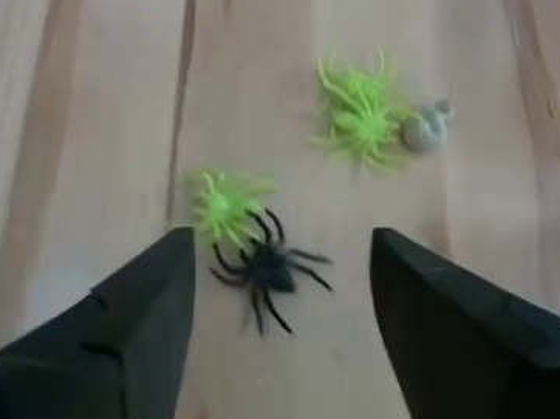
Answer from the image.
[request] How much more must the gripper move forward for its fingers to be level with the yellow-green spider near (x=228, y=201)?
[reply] 3.9 cm
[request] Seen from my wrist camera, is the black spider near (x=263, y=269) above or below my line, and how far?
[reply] 2.1 cm down
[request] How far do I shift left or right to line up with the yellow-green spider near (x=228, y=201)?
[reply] 1.6 cm left
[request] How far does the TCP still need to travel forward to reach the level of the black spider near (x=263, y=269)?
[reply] 2.8 cm
